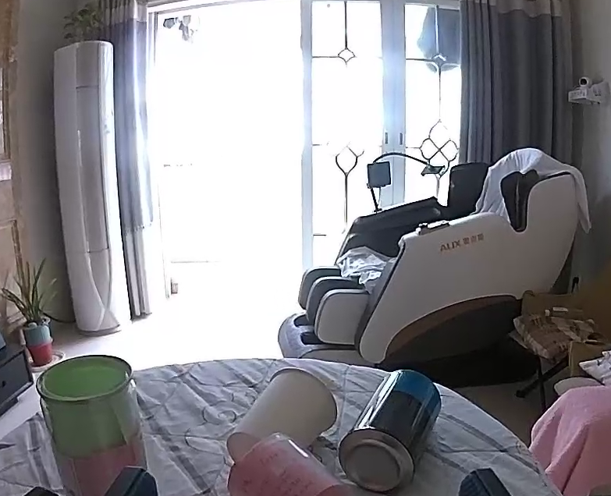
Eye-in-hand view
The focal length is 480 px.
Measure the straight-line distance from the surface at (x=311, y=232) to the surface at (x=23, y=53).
203 cm.
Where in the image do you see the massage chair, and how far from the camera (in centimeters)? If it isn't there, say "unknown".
(x=454, y=276), 174 cm
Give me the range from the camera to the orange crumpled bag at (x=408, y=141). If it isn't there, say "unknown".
unknown
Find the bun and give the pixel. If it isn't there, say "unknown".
unknown
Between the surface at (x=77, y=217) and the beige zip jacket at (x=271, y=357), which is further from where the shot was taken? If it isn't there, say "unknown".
unknown
